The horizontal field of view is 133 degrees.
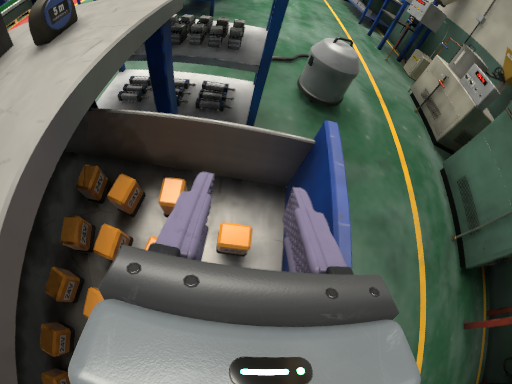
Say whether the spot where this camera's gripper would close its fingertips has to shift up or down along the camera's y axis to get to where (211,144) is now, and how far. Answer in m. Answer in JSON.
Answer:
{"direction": "up", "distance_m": 0.056}

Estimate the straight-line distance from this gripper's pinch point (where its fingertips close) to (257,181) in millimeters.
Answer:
144

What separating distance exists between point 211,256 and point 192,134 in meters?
0.139

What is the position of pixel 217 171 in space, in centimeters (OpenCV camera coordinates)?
(-5.0, -2.7, 28.2)

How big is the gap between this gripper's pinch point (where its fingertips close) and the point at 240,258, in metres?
0.123

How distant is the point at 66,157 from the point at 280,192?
0.344 metres

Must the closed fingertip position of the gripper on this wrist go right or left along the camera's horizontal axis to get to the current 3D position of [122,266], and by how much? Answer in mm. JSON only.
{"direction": "left", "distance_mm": 35}

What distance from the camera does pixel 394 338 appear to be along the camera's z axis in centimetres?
4.6

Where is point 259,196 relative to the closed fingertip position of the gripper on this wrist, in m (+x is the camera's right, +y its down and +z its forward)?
(0.009, 0.002, 0.137)

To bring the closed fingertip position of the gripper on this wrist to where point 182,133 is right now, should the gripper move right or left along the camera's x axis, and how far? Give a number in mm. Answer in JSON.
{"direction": "left", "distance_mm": 74}

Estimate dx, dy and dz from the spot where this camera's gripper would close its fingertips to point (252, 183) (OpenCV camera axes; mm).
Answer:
(-1, -15, 143)

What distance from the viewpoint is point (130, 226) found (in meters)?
0.240

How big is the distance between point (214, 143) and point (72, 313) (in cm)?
27.8

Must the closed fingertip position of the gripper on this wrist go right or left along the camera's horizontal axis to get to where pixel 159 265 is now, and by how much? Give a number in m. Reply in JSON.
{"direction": "left", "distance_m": 0.025}

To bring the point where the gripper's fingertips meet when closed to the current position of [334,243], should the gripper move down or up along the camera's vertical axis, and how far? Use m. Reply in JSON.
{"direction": "down", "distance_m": 0.021}

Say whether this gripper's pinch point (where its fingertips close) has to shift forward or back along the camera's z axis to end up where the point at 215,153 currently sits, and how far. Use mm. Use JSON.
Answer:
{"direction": "forward", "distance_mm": 93}

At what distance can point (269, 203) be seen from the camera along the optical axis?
289mm

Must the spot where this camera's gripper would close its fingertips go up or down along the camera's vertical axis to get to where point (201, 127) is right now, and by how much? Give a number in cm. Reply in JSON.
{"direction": "up", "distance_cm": 6.8}

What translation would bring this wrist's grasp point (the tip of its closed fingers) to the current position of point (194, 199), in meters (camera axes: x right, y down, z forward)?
(-0.028, 0.000, -0.043)

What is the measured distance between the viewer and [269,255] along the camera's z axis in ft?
0.848
